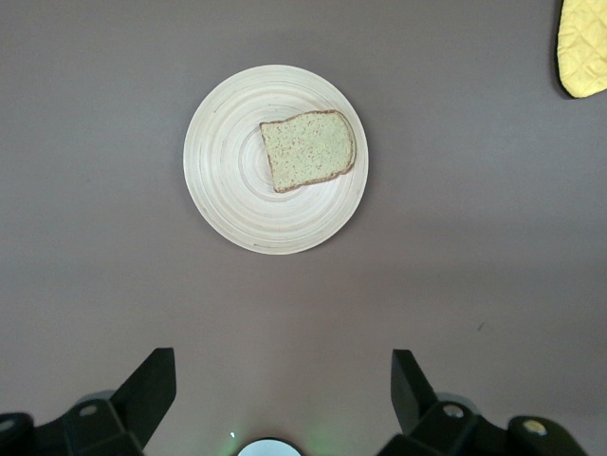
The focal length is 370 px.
> How far away does point (118, 317) sit from the point where this was shot? Use a full sentence.
From where the picture was taken, point (118, 317) is about 693 millimetres away.
> What depth does the camera see the light wooden plate at pixel (229, 166) at? Use a full sentence.
Looking through the camera, the light wooden plate at pixel (229, 166) is about 626 millimetres away.
> Checking: how far is point (583, 157) from the light wooden plate at pixel (229, 166)? Use a full sentence.
Point (583, 157) and the light wooden plate at pixel (229, 166) are 600 millimetres apart.
